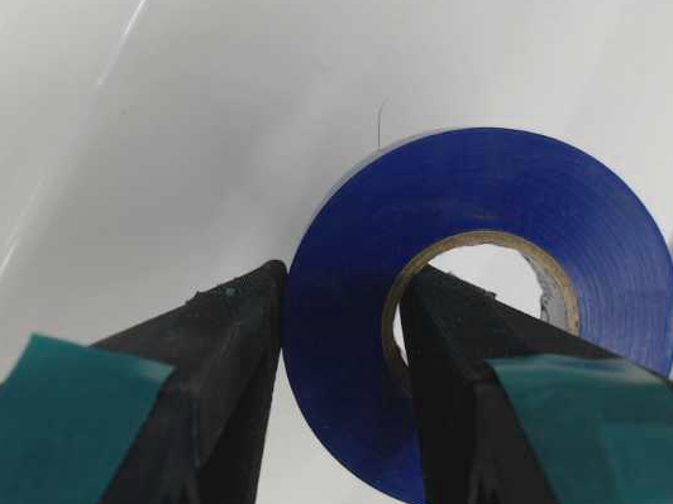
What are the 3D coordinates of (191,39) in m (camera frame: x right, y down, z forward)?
(-0.039, -0.057, 0.216)

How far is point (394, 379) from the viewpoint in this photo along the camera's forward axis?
0.443 feet

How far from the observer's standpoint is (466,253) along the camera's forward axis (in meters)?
0.221

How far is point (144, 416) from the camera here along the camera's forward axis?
7.5cm

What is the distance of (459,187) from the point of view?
12.9cm

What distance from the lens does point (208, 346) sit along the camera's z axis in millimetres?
101

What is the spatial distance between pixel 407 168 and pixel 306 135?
9.3cm

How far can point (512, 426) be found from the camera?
82 millimetres

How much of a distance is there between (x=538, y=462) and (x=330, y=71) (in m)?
0.158

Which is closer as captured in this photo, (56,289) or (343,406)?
(343,406)

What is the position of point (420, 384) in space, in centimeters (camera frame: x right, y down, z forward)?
(1.3, 2.1, 12.6)

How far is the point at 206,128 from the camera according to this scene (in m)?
0.217

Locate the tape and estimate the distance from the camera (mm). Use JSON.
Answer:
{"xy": [521, 187], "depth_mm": 128}

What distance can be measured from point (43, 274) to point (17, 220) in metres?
0.016

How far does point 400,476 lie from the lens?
13.8 cm

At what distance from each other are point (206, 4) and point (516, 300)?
0.382 feet

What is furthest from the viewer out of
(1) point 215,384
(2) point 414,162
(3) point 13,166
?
(3) point 13,166

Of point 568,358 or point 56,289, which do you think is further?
point 56,289
